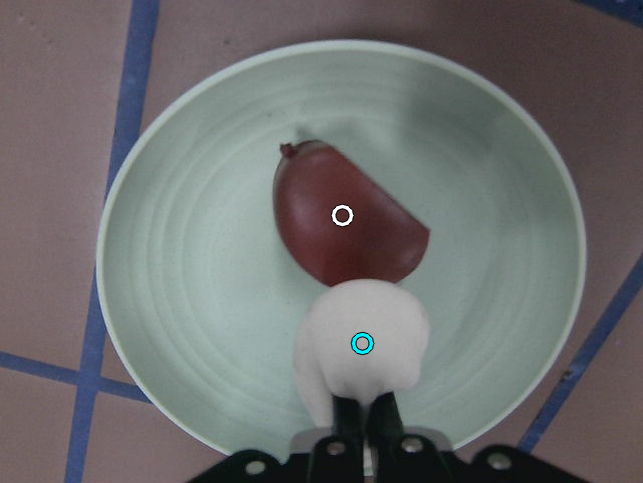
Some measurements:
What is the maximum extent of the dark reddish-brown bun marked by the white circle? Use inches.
2.4 inches
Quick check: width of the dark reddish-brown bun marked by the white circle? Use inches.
1.6 inches
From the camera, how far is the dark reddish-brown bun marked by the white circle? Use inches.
6.4 inches
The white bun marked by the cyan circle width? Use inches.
2.1 inches
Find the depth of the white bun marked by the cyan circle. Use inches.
6.1 inches
